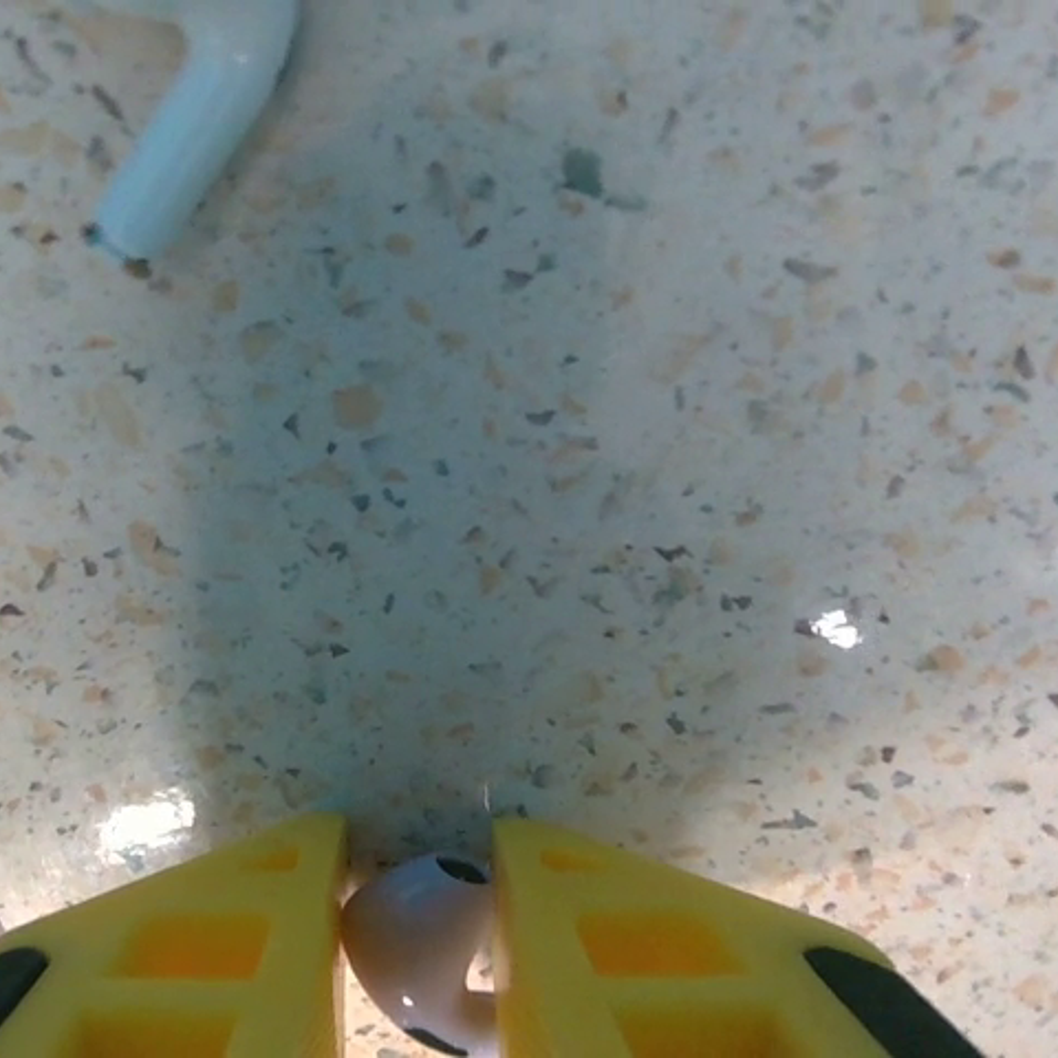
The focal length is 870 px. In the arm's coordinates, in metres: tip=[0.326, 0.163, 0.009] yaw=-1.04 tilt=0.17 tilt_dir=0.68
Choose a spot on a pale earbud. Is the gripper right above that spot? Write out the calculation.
Pale earbud: pixel (408, 944)
Going straight down, the gripper lands at: (419, 858)
Gap right in the image ≈ 0.000 m
Gap up in the image ≈ -0.002 m
Image right, in the arm's axes = (cos(yaw), sin(yaw)) = (cos(-1.04), sin(-1.04)) = (0.506, -0.862)
Image up, in the arm's axes = (-sin(yaw), cos(yaw)) = (0.862, 0.506)
Move = gap right × image right + gap up × image up = 0.000 × (0.506, -0.862) + (-0.002) × (0.862, 0.506) = (-0.002, -0.001) m
New position = tip + move = (0.326, 0.163) + (-0.002, -0.001) = (0.324, 0.162) m
Length of the move = √((-0.002)² + (-0.001)²) = 0.002 m
Lined up (within 0.02 m)? 0.002 < 0.02, so yes
